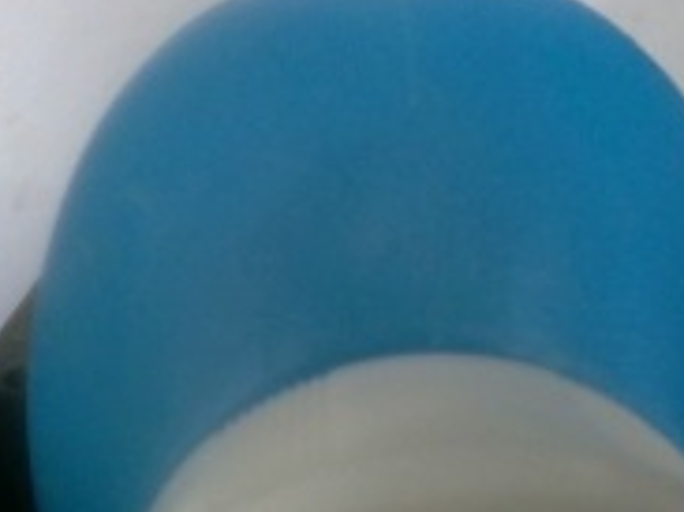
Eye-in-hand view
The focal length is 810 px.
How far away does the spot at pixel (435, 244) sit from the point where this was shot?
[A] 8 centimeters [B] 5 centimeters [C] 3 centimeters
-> A
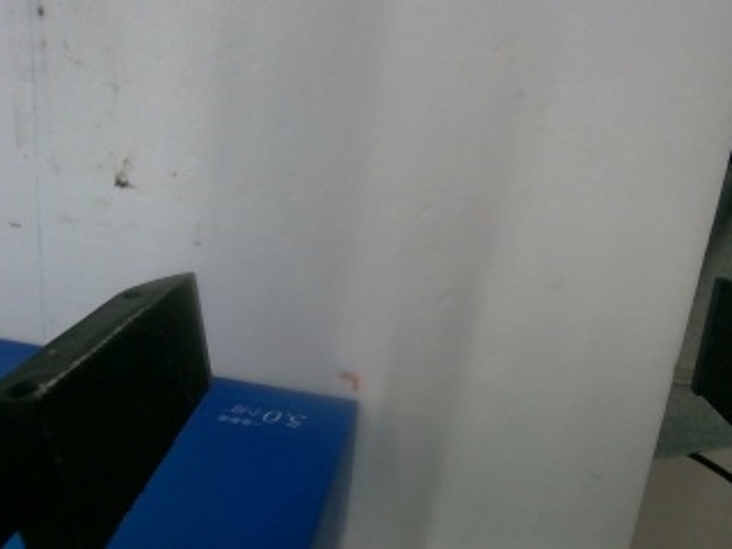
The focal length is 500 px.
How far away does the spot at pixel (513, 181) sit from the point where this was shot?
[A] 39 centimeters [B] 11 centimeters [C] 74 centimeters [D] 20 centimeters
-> D
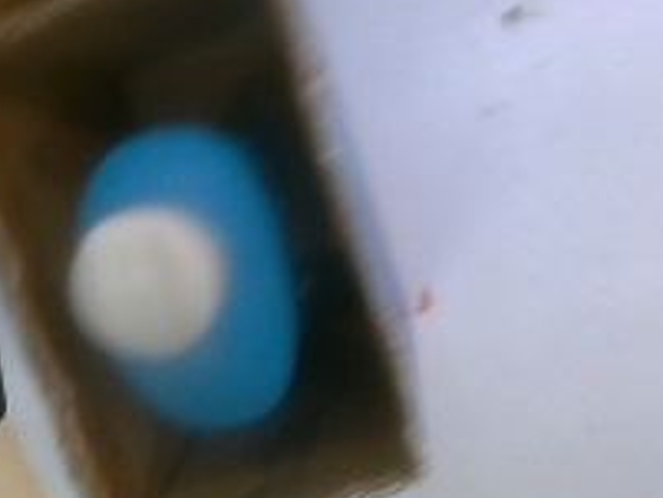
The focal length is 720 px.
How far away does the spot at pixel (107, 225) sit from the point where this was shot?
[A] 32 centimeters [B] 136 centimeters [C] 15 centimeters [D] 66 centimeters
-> C
